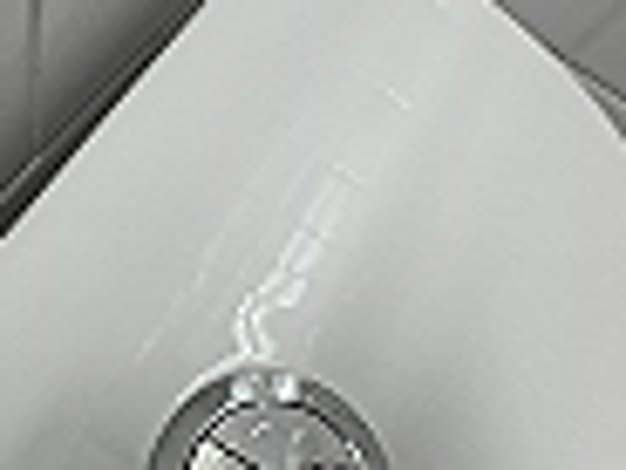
The point at 241,126 from the point at 207,51, distance in centimeters?
2.9
Who's farther from the camera here, the point at 255,3 or the point at 173,160?
point at 255,3
Between the point at 418,173 and the point at 255,3, how far is it in centimeters?
8.3
How far into the scene is the point at 112,85, counting from the camera in centimeters?
22.0
More than 26 cm between the camera and the point at 207,51?
No
distance camera the point at 581,330
(Unit: centimeters)
20.6
